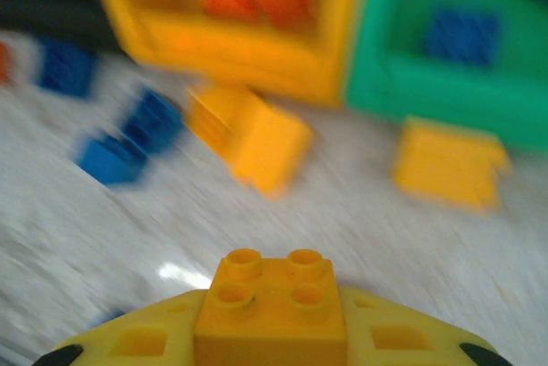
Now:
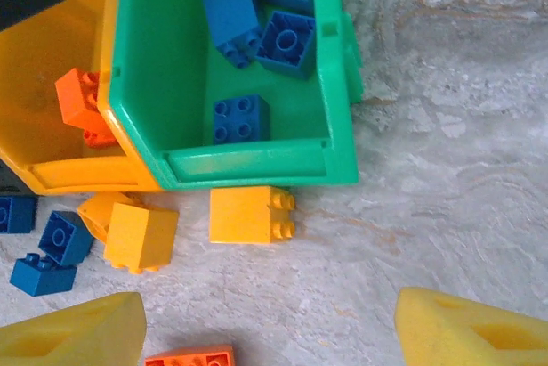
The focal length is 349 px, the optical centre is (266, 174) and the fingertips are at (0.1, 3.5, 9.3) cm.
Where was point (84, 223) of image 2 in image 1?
[180, 113]
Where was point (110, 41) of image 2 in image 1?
out of view
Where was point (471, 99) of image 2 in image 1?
out of view
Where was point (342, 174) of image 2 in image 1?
out of view
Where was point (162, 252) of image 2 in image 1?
[284, 173]
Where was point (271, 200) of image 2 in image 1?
[500, 161]
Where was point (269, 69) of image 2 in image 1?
out of view
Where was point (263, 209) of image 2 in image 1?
[485, 168]
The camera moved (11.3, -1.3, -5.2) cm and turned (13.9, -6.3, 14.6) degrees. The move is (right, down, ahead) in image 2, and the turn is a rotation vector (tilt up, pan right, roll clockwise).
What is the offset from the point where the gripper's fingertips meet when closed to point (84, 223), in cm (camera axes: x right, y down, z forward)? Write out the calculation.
Same point in image 1: (180, 113)
Lens distortion: small
Without the rotation = (180, 113) rotated by (-13.9, 6.3, -14.6) degrees = (218, 216)
Parallax in x = 218 − 84 = 134 px
Pixels from centre = 218 − 266 = -48 px
Depth = (focal length × move right − pixels from centre × move ahead) / parallax = (349 × 11.3 − (-48) × (-5.2)) / 134 = (3943.7 − 249.6) / 134 = 3694.1 / 134 = 27.6 cm
Right of the camera ≈ -14.6 cm
Down from the camera ≈ 3.9 cm
Offset = (right, down, depth) − fingertips = (-14.6, 3.9, 27.6) − (0.1, 3.5, 9.3) = (-14.7, 0.4, 18.3) cm
If I closed now, would that point be between the fingertips? no
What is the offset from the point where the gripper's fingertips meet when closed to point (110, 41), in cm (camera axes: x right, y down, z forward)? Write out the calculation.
Same point in image 1: out of view, so can't triangulate
Estimated depth ≈ 19.0 cm
Right of the camera ≈ -8.6 cm
Down from the camera ≈ -7.4 cm
Offset = (right, down, depth) − fingertips = (-8.6, -7.4, 19.0) − (0.1, 3.5, 9.3) = (-8.7, -10.9, 9.7) cm
If I closed now, would that point be between the fingertips? no
